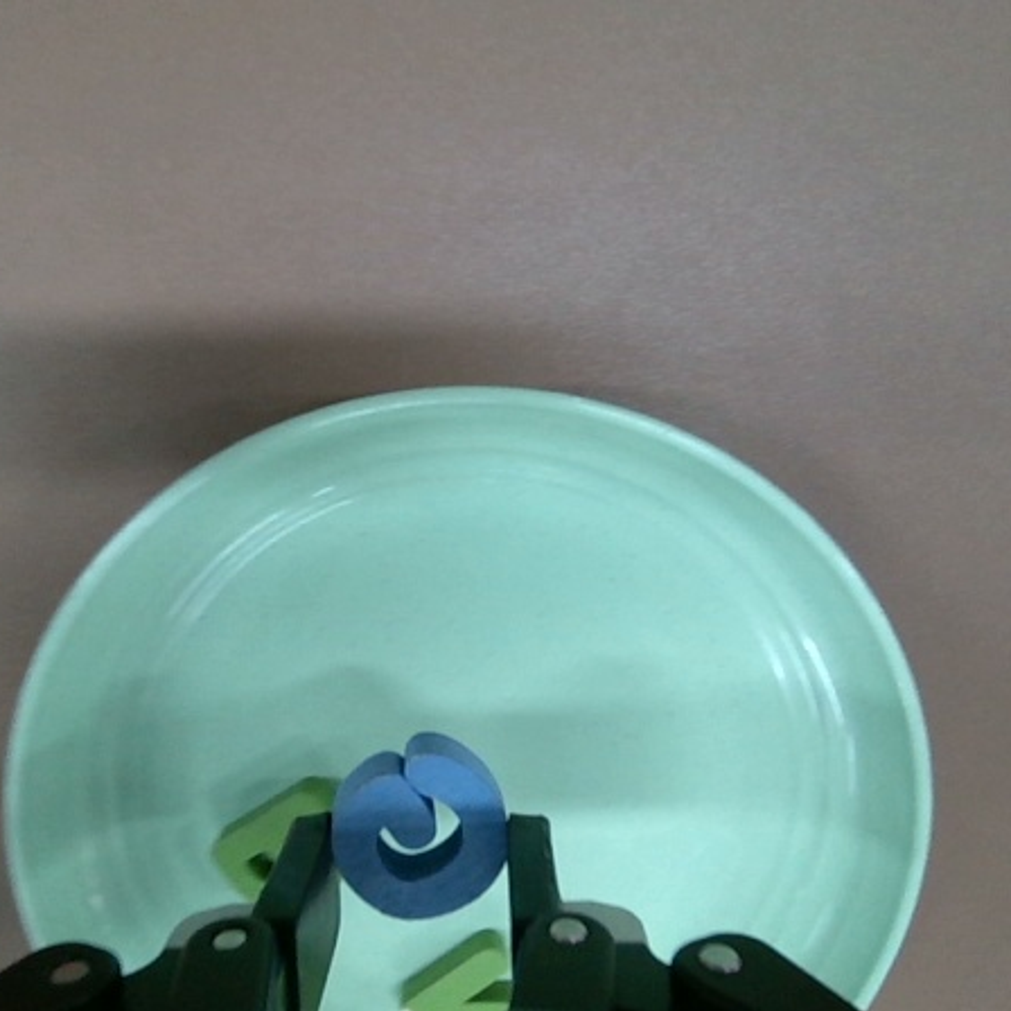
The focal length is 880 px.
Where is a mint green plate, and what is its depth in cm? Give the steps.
Pixel: (540, 576)
Edge pixels: (35, 663), (917, 709)
Apparent size = sqrt((917 - 35)**2 + (709 - 663)**2) = 883 px
True size ~ 18.1 cm
Depth = focal length * true size / apparent size = 880 * 18.1 / 883 = 18.0 cm
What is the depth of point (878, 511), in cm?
19.8
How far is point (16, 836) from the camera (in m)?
0.18
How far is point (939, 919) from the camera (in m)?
0.22
